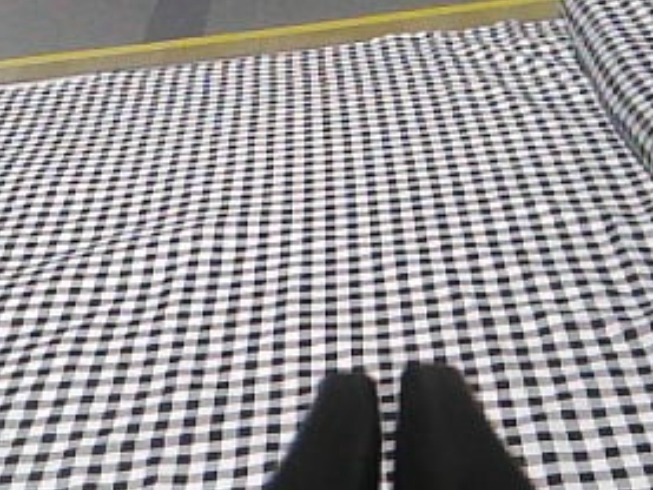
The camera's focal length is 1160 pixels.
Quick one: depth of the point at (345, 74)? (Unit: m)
1.398 meters or so.

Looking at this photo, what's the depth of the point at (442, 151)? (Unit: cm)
117.4 centimeters or so.

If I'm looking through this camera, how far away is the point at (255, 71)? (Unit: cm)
It's roughly 145.5 centimeters from the lens.

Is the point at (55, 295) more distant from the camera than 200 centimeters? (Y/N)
N

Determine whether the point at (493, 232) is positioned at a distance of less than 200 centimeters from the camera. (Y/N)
Y

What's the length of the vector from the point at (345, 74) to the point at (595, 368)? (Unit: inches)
25.9 inches or so.

